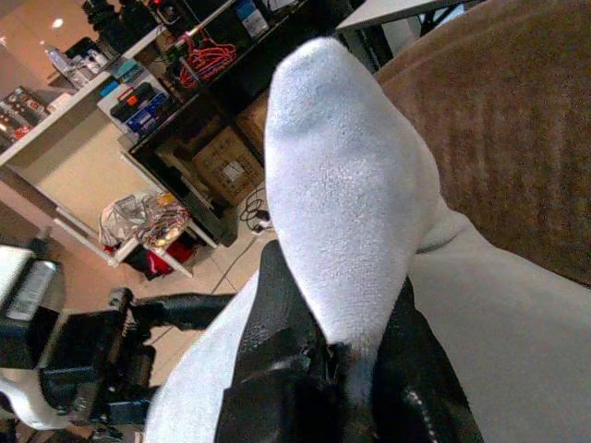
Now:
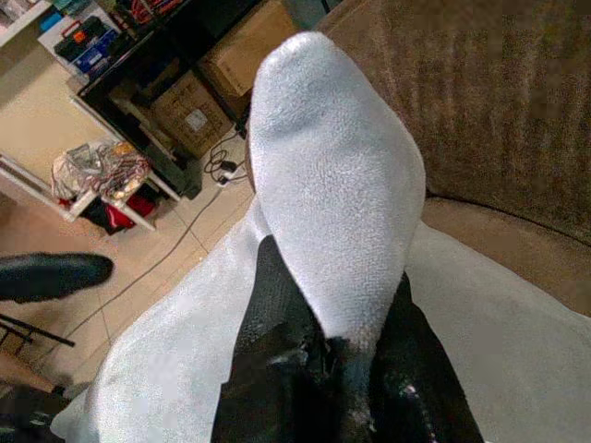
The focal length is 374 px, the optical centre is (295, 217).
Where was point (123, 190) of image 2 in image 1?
[164, 238]
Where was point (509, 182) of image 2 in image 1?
[547, 242]
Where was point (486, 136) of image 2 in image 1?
[520, 197]
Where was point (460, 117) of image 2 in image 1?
[492, 180]
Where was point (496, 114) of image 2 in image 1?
[528, 178]
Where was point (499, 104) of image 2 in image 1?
[530, 169]
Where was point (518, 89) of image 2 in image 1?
[549, 156]
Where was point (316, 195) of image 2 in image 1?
moved
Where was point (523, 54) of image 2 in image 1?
[551, 124]
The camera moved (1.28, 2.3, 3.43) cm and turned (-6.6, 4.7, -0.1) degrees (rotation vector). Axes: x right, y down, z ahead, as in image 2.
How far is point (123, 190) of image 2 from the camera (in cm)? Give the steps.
Match in image 1: (164, 238)
Lens distortion: small
With the camera's turn undone = (164, 238) rotated by (6.6, -4.7, 0.1) degrees = (128, 195)
Parallax in x = 128 - 123 = 5 px, too small to triangulate
Depth ≈ 176.9 cm
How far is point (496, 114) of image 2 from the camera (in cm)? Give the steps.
Match in image 1: (528, 178)
Lens distortion: small
With the camera's turn undone = (528, 178) rotated by (6.6, -4.7, 0.1) degrees = (491, 137)
Parallax in y = 137 - 114 = 23 px
Pixels from centre = 137 - 217 = -80 px
Depth = (focal length × move down - pixels from centre × move ahead) / parallax = (374 × 2.3 - (-80) × 3.43) / 23 = (860.2 - (-274.4)) / 23 = 1134.6 / 23 = 49.3 cm
